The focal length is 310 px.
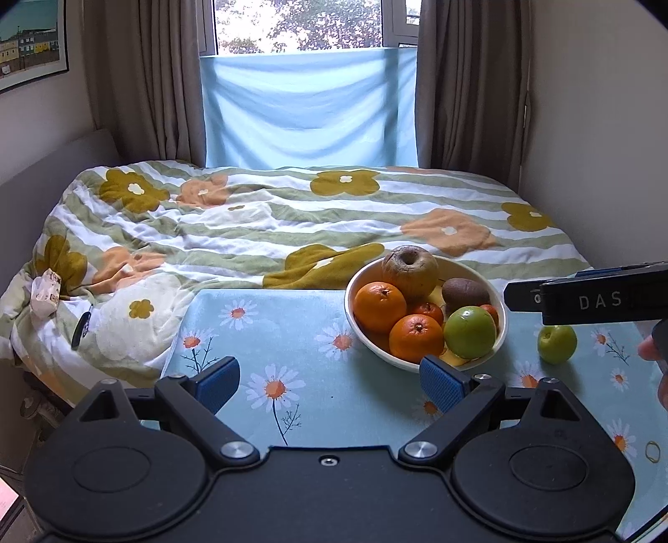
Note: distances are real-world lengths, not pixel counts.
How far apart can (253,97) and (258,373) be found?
1498mm

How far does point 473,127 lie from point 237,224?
1.184 metres

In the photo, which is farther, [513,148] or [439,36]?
[513,148]

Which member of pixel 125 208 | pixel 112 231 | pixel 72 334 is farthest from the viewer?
pixel 125 208

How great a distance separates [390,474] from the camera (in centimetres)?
5.5

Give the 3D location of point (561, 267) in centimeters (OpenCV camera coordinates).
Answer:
(63.8, -6.0, 67.8)

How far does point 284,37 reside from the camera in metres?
1.153

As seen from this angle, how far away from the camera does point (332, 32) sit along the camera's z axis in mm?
1142

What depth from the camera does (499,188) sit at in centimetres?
116.9

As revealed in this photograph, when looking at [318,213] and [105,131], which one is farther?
[105,131]

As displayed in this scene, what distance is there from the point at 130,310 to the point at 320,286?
467 mm

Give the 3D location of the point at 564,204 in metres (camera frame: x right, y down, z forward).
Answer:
(0.961, -0.349, 0.967)

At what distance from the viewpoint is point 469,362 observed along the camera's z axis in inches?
11.25

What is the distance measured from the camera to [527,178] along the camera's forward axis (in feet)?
3.978

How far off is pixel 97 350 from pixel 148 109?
1.245 meters

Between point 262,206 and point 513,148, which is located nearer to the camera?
point 262,206

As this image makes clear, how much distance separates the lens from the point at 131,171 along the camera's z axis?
1.083 meters

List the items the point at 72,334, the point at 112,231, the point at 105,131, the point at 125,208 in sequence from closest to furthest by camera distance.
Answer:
1. the point at 72,334
2. the point at 112,231
3. the point at 125,208
4. the point at 105,131

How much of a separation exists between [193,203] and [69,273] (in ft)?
1.830

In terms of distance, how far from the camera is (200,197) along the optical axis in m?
1.135

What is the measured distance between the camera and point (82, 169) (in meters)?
1.005

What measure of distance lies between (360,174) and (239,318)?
94.5cm

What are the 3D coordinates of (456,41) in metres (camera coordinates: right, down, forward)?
(0.575, -1.112, 0.974)
